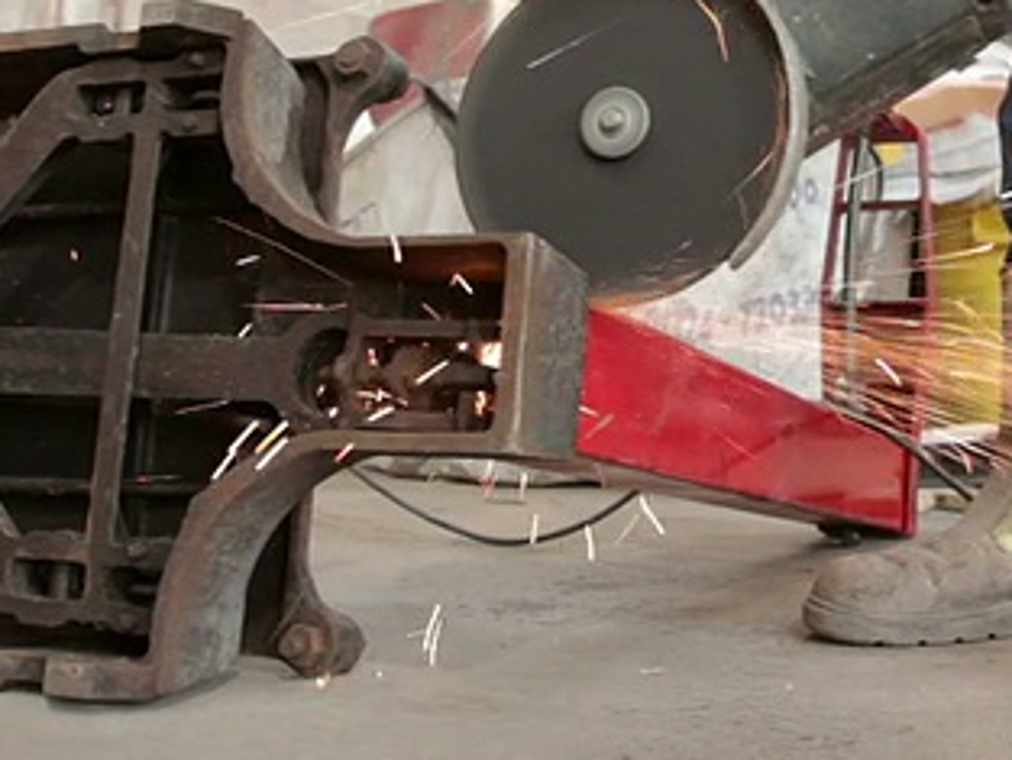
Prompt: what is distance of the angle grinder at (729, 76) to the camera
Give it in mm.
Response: 1130 millimeters.

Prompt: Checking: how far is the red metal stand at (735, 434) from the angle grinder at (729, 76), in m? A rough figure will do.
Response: 0.36 meters.

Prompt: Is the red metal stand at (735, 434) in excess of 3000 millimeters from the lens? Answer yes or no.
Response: No.

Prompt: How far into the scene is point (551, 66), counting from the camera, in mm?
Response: 1173 millimeters.

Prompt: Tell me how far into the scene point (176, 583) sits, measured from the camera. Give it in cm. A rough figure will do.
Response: 105 centimeters.

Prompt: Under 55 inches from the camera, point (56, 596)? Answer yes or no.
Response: Yes.

